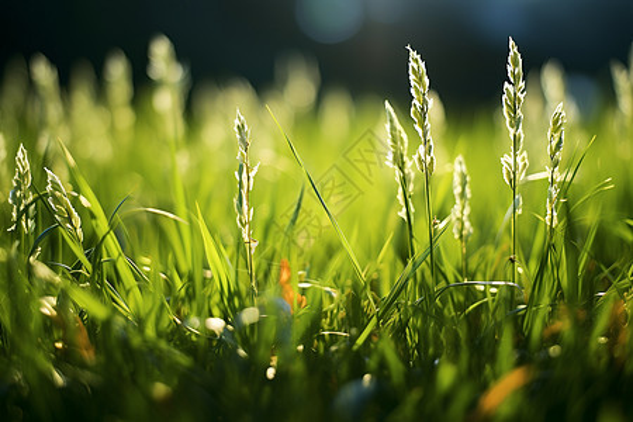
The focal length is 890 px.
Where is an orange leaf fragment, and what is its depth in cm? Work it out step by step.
Position in the image: (289, 287)
Endpoints: (282, 259), (296, 305)
Size in pixels = √((296 - 282)² + (305 - 259)²) = 48 px
True size ≈ 2.1 cm
Distance from the camera = focal length · true size / size in pixels = 890 · 2.1 / 48 = 38.9 cm
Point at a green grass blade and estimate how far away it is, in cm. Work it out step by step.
Position in the image: (324, 206)
Endpoints: (266, 106), (366, 284)
Size in pixels = √((366 - 266)² + (284 - 106)²) = 204 px
True size ≈ 8.3 cm
Distance from the camera = focal length · true size / size in pixels = 890 · 8.3 / 204 = 36.2 cm
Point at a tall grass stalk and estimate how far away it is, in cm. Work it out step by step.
Position in the image: (515, 134)
Endpoints: (509, 38), (515, 280)
Size in pixels = √((515 - 509)² + (280 - 38)²) = 242 px
True size ≈ 9.4 cm
Distance from the camera = focal length · true size / size in pixels = 890 · 9.4 / 242 = 34.6 cm
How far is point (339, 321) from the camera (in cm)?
38.4
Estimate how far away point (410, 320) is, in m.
0.358
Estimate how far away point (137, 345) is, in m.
0.325
